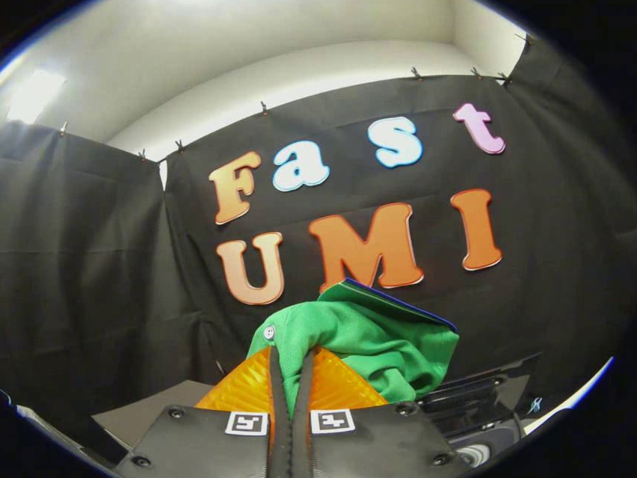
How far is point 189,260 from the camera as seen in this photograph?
1.131 metres

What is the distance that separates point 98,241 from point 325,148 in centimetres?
113.5

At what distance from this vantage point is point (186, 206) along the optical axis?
1190mm

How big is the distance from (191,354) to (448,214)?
52.98 inches

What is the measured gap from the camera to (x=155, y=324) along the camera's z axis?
875 millimetres

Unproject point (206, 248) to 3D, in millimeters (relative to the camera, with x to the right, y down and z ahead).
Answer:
(-549, 53, 1120)

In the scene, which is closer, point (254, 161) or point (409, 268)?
point (409, 268)

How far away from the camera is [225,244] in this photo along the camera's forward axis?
3.572ft

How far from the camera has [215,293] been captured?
1093 millimetres

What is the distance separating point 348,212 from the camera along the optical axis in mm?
953

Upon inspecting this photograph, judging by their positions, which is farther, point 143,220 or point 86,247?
point 143,220

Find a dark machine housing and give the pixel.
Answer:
(480, 405)

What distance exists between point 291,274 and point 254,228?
0.295 meters

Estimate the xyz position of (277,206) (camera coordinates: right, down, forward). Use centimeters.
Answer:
(-17.5, -16.5, 104.6)

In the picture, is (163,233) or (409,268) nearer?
(409,268)

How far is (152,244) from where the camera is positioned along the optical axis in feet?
3.324

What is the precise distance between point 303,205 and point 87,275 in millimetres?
999

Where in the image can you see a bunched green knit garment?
[375,338]

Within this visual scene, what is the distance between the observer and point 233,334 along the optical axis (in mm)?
1049
